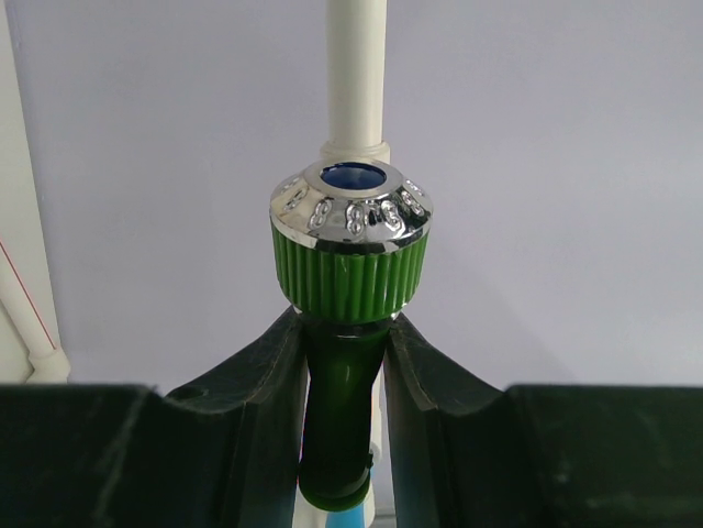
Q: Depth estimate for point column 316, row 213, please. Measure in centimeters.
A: 9.1
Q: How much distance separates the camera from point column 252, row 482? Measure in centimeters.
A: 6.2
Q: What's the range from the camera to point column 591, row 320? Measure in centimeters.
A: 59.7
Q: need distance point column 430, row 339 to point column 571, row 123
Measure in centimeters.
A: 33.5
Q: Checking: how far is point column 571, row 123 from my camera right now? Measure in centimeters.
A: 54.3
